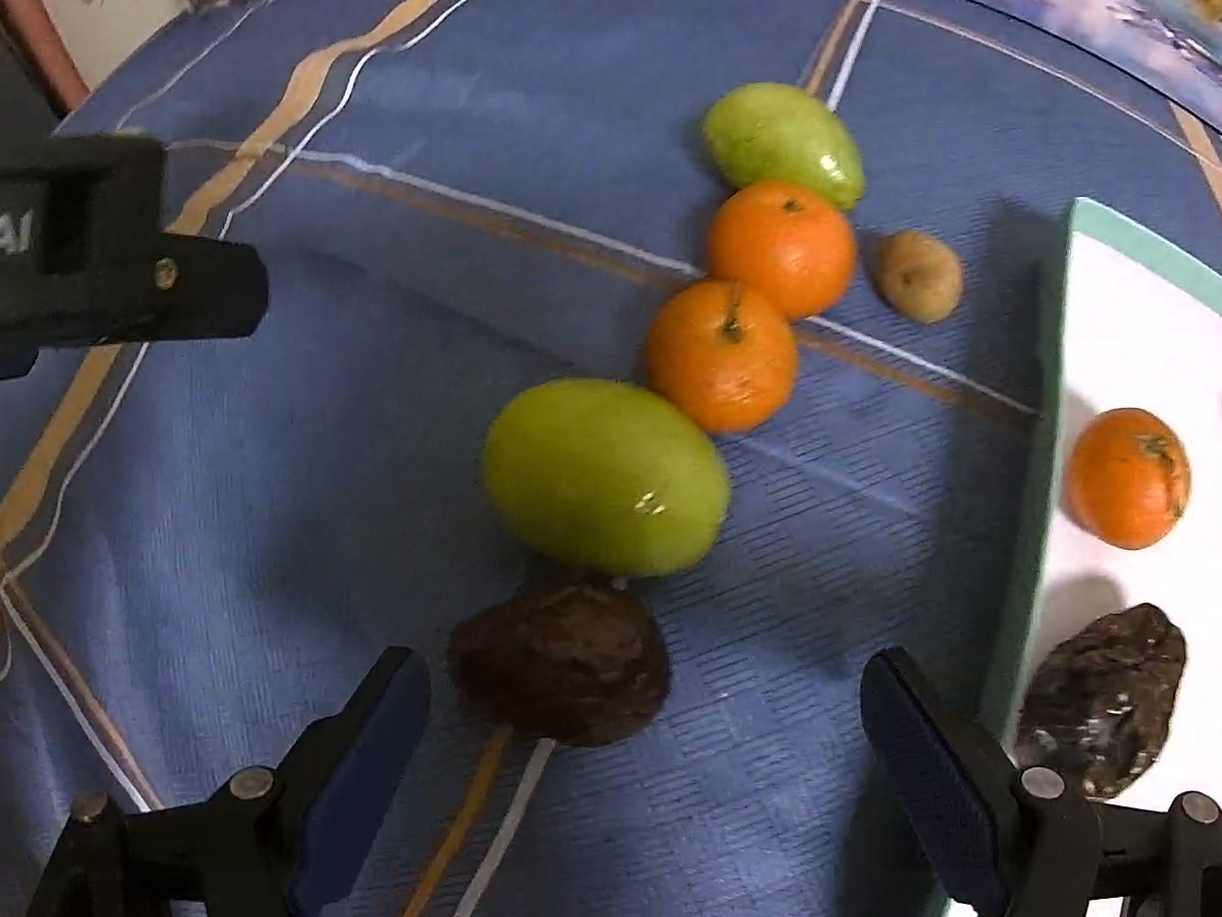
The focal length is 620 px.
**If the camera had to face away from the small tan fruit seen at [922, 274], which way would it rotate, right or left?**
left

**Once the picture is given a quarter turn to the left, is the dark wrinkled fruit seen at [572, 662] positioned lower or higher than the small tan fruit seen at [922, 274]?**
lower

**Tap the dark wrinkled fruit seen at [572, 662] on its right side, camera view. Does the dark wrinkled fruit seen at [572, 662] end up closer or farther, relative to the green mango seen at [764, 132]?**
farther

